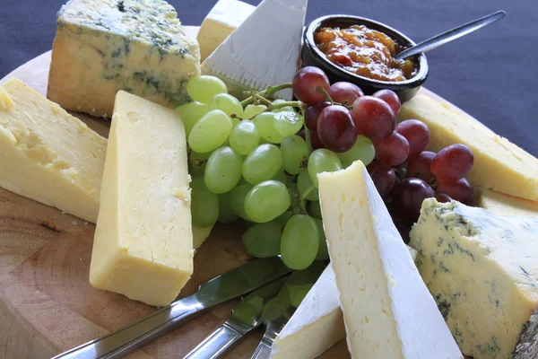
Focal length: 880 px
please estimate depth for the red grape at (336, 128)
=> roughly 14.8 inches
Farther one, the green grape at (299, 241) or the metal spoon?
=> the metal spoon
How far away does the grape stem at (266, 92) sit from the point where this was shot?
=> roughly 16.6 inches
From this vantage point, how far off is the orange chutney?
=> roughly 18.3 inches
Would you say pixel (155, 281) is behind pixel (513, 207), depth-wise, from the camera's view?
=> no
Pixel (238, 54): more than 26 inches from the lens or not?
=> no
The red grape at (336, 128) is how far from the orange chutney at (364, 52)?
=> roughly 4.1 inches
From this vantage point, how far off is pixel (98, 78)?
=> roughly 16.9 inches
